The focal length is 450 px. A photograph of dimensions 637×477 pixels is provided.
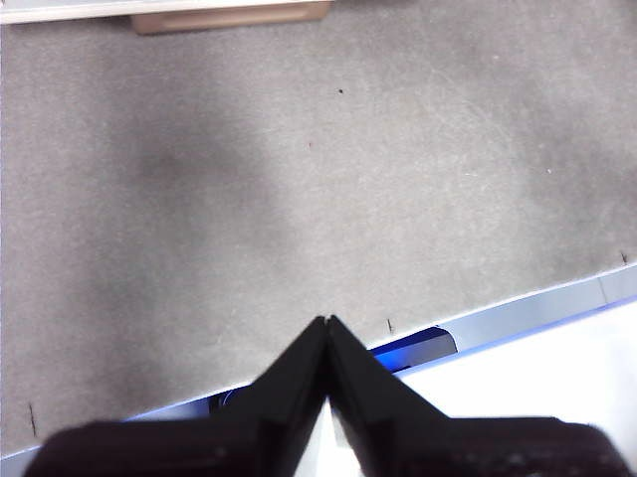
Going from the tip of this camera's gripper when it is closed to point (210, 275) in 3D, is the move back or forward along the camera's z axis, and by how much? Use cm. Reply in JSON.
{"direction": "forward", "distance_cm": 17.2}

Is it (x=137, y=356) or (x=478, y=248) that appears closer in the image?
(x=137, y=356)

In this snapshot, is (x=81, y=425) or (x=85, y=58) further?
(x=85, y=58)

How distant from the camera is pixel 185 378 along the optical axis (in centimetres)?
28.1

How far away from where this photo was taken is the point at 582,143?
0.390 m

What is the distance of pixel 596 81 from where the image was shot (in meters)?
0.406

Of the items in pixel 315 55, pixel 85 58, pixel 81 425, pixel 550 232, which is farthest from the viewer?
pixel 550 232

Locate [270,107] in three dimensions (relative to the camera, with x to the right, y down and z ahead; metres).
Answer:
(-0.040, -0.094, 0.324)

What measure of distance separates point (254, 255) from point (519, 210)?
0.214m

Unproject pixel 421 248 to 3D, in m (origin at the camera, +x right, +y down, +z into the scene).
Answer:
(0.071, 0.007, 0.336)

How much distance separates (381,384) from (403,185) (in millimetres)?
265

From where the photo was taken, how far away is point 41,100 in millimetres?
286

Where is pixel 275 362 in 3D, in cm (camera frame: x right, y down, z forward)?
(-1.1, 2.8, 10.1)

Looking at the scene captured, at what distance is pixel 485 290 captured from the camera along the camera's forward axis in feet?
1.128

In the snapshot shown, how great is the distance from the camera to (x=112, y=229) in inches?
11.19

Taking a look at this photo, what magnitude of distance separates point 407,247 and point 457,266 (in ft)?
0.138

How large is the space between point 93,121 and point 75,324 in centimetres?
12.8

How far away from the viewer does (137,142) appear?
297mm

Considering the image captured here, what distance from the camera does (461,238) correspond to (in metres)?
0.346

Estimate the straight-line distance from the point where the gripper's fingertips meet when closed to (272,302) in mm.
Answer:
183

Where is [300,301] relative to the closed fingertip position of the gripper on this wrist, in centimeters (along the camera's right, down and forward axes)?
(-1.9, 1.3, 18.4)

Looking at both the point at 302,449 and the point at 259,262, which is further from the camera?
the point at 259,262

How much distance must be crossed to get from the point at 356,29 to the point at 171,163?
6.98 inches

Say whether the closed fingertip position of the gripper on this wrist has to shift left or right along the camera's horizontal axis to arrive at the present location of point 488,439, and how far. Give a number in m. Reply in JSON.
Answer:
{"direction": "right", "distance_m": 0.018}

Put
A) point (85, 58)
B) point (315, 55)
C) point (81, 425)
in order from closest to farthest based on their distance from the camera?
1. point (81, 425)
2. point (85, 58)
3. point (315, 55)

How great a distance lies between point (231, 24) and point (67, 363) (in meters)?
0.250

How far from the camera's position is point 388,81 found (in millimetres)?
352
